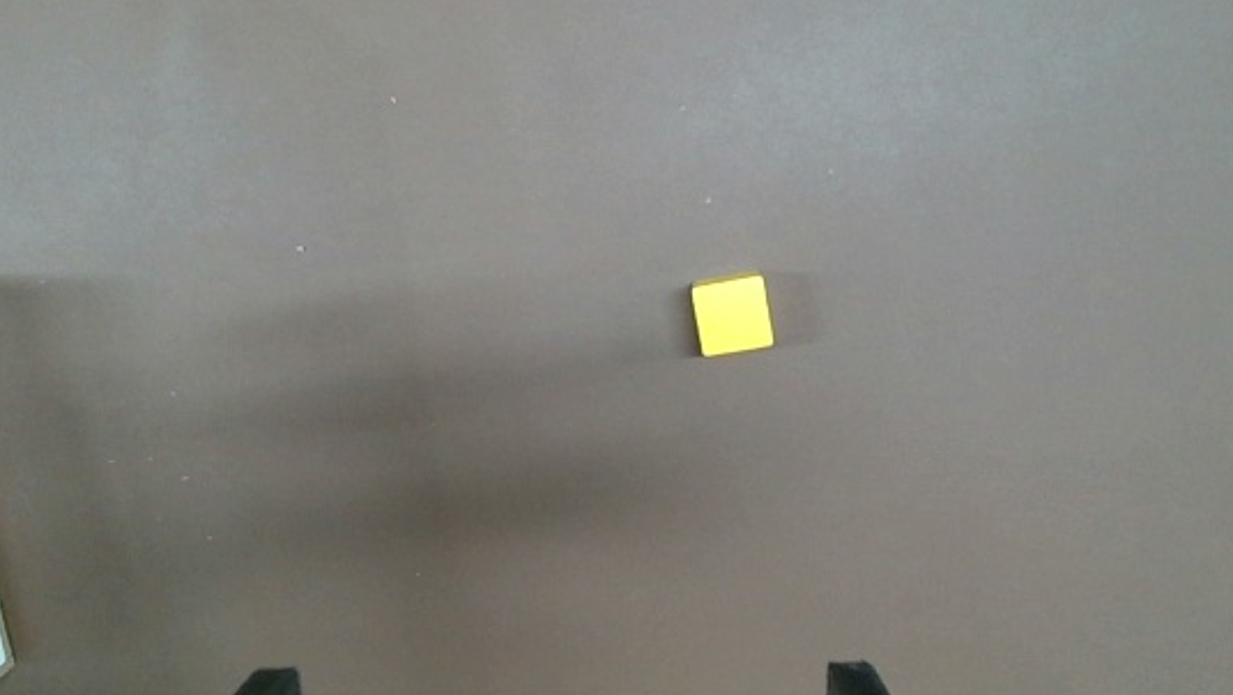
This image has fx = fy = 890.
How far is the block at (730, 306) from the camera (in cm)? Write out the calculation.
True size ≈ 5.3 cm
Edge pixels: (726, 276), (738, 351)
Size in the image = √((738 - 726)² + (351 - 276)²) = 76 px
Depth = focal length × true size / size in the image = 890 × 5.3 / 76 = 62.1 cm
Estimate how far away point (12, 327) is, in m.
0.722
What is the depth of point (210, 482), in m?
0.728
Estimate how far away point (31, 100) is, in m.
0.687
